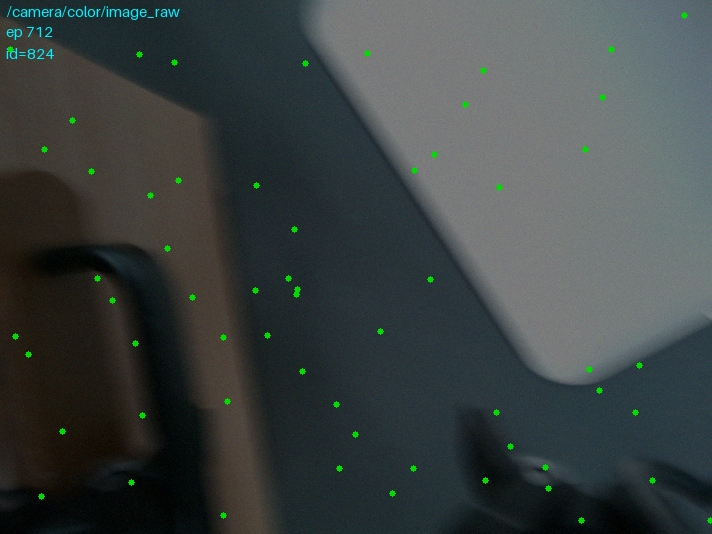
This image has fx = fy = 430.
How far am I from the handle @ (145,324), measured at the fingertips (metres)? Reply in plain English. roughly 0.077m
